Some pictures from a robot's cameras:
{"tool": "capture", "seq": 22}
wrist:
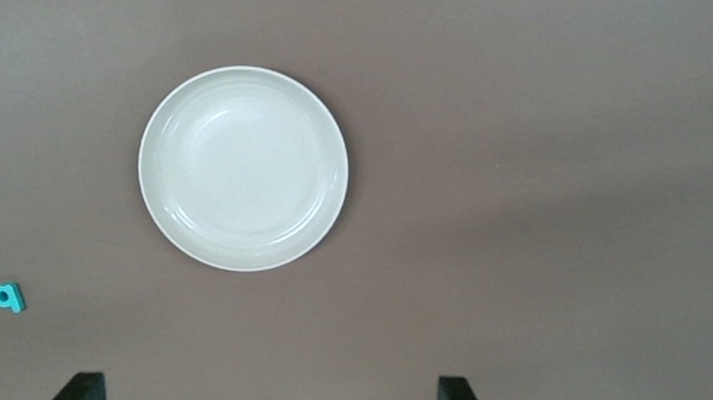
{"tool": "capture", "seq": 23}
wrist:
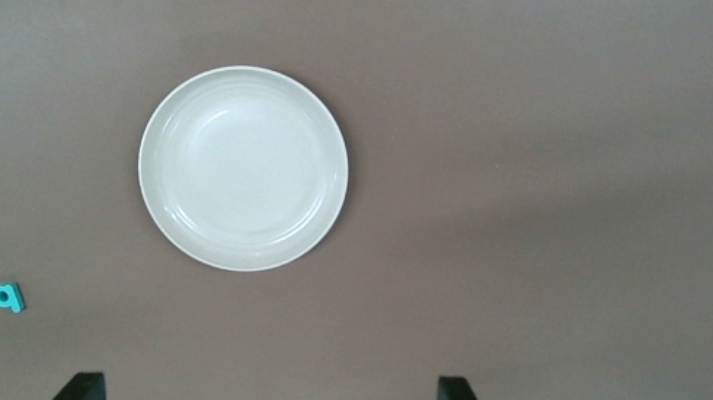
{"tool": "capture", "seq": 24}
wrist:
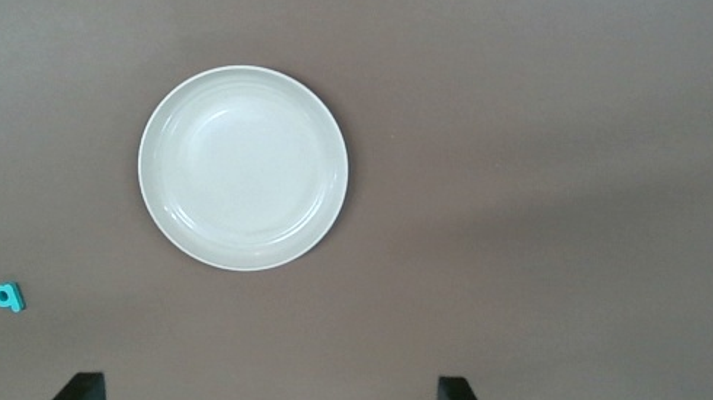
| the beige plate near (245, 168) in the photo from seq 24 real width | 0.201 metres. |
